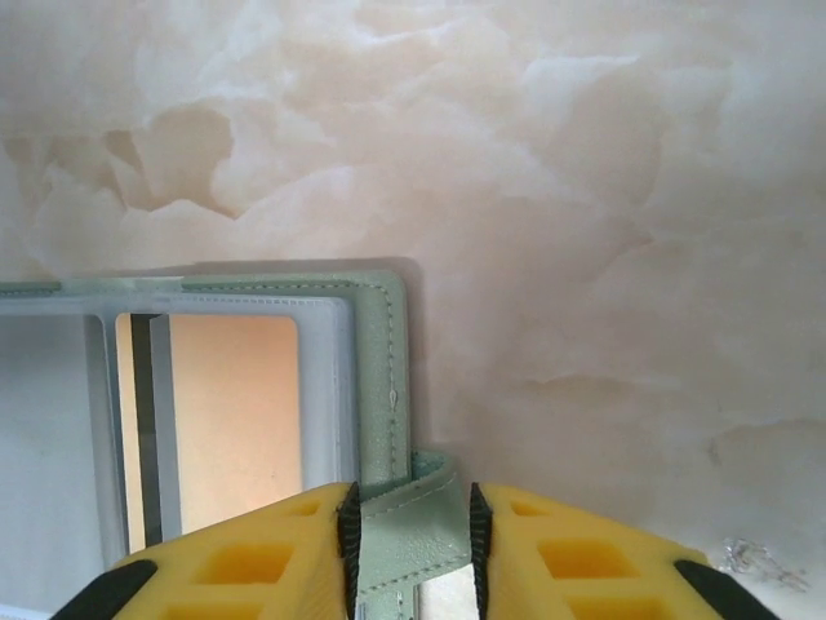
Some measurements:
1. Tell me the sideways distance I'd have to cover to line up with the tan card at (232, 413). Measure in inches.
Left: 1.7 in
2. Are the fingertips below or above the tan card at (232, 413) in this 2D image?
Below
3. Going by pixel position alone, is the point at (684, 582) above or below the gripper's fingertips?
Below
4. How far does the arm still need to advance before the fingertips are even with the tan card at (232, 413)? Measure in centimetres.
3.1 cm
